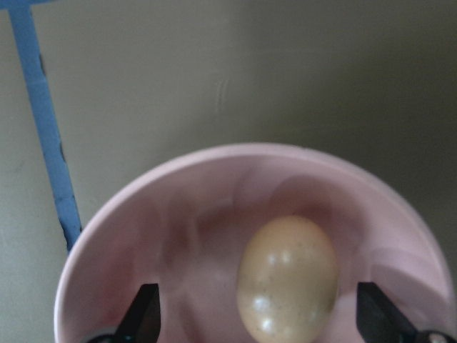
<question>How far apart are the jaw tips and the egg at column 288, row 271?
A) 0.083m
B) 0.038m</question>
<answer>B) 0.038m</answer>
